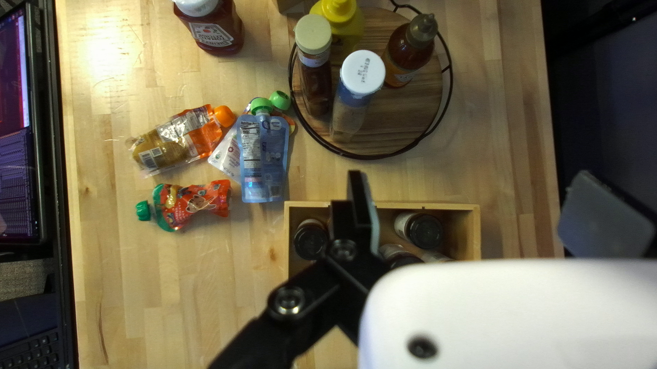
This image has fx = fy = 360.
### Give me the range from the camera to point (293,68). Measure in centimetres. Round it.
54 centimetres

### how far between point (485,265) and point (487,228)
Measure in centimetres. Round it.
53 centimetres

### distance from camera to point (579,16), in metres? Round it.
0.70 metres

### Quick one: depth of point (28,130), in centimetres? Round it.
54 centimetres

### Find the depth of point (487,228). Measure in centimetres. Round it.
57 centimetres

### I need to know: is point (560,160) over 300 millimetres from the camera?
yes

